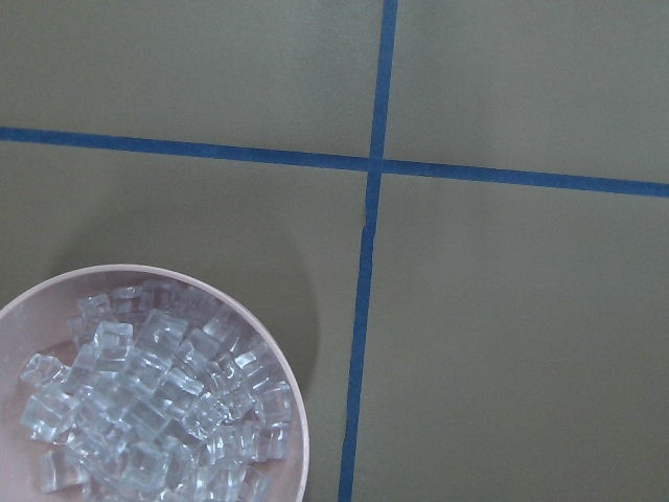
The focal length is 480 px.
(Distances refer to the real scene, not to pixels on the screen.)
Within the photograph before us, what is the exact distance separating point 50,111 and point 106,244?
105 mm

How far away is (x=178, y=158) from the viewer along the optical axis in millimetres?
355

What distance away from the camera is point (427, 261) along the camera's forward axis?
14.05 inches

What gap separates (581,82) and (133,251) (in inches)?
13.84

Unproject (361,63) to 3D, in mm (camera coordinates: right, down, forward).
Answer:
(18, -136, 352)

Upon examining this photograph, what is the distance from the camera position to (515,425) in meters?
0.361

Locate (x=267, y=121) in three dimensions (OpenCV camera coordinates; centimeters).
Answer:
(-5.0, -9.3, 35.4)

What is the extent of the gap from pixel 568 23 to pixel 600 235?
15.7 centimetres

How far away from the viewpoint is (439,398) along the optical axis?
0.360 m

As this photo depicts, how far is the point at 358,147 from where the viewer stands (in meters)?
0.354

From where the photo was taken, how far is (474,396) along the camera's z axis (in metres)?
0.360

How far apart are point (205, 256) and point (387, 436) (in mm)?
190

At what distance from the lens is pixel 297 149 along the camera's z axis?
354 millimetres

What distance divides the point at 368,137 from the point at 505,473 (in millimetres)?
270

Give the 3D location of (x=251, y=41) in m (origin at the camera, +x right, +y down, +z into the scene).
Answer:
(-0.061, -0.152, 0.352)

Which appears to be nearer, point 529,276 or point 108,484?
point 108,484

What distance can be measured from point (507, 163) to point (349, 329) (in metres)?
0.169

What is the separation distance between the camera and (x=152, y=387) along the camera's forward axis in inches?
11.97

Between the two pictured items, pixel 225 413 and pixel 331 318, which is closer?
pixel 225 413

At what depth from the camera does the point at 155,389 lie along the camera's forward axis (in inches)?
11.98

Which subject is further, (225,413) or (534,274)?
(534,274)
